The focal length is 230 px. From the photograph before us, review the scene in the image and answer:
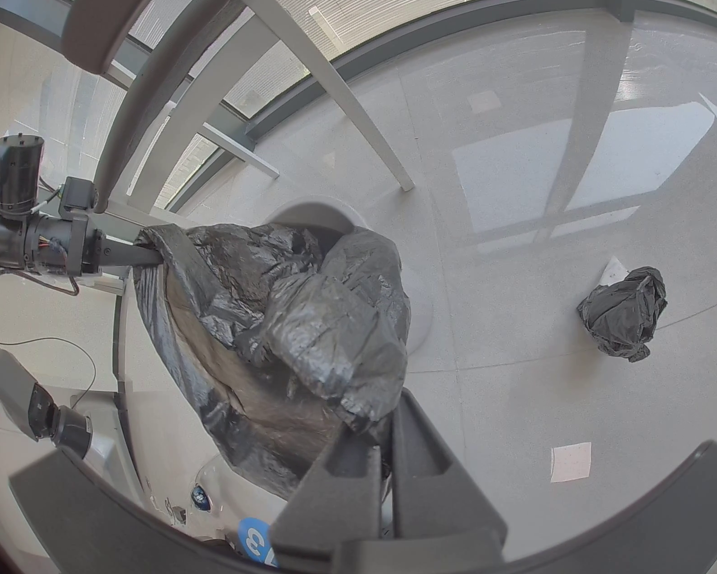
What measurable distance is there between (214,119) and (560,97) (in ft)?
3.552

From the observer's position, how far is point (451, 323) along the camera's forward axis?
1.215 ft

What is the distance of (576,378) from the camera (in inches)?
9.81

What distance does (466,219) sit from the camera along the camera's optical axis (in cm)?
37.6

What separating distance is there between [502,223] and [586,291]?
17.6 centimetres

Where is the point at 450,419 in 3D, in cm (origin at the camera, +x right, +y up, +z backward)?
(14.7, -22.3, -34.5)

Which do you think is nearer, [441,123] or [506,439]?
[506,439]

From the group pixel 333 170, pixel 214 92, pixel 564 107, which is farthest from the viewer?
pixel 333 170

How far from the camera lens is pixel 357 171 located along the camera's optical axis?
528mm

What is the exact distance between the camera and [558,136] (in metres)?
0.286

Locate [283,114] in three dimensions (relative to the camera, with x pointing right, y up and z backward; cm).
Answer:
(-30.5, 65.3, -74.7)

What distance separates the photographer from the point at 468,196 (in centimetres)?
37.8

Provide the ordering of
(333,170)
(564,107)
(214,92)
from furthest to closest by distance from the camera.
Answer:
(333,170) > (564,107) > (214,92)

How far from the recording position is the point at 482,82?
0.377m

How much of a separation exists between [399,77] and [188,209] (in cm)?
132.5

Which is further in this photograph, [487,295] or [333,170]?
[333,170]

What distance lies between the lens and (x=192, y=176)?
3.609 ft

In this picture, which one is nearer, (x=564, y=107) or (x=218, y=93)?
(x=218, y=93)

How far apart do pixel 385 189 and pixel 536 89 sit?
0.418 meters

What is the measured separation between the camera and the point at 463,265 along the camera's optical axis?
37.2 centimetres

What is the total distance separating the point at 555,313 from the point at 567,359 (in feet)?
0.236

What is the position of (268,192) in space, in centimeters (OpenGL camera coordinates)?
(-30.6, 30.8, -72.1)

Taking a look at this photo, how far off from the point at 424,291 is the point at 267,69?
937 mm
